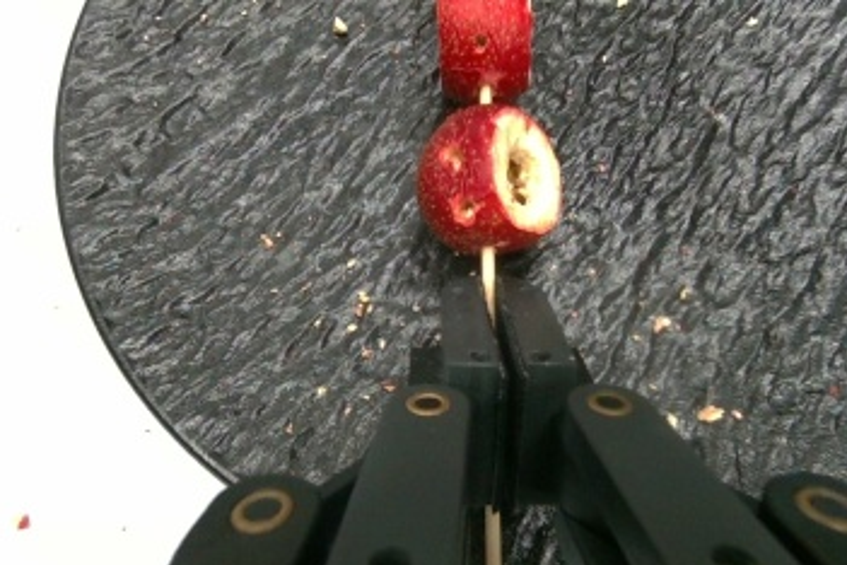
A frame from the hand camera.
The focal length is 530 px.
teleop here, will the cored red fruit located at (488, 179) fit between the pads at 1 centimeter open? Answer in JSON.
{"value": false}

